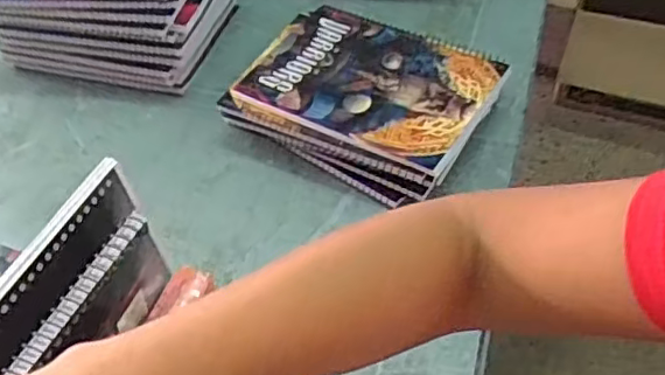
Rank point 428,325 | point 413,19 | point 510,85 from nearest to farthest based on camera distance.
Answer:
1. point 428,325
2. point 510,85
3. point 413,19

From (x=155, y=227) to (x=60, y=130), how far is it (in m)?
0.165

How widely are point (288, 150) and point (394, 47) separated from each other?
0.139m

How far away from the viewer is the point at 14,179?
0.636m

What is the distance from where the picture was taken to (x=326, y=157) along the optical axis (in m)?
0.606

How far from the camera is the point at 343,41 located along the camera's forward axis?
2.180ft

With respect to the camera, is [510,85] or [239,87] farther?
[510,85]

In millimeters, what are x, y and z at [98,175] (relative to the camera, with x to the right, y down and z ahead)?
(-123, -6, 374)

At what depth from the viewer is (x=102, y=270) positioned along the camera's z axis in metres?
0.331

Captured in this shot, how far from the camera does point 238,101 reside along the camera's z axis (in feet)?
2.022

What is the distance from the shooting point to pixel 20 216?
2.005 ft

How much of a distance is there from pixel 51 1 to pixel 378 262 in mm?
463

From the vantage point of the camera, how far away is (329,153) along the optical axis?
23.55 inches

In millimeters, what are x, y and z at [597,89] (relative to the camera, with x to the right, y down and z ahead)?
(686, -254, 1856)

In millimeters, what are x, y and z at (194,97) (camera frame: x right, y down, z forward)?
(-134, -87, 689)

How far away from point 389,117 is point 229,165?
0.145 m

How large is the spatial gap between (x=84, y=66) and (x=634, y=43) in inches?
59.10

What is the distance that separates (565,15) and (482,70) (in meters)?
1.537

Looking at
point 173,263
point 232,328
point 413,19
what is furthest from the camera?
point 413,19

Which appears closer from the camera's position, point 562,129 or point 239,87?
point 239,87

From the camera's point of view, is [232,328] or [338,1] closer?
[232,328]

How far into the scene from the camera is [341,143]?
0.585m

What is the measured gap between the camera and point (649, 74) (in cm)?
184.6
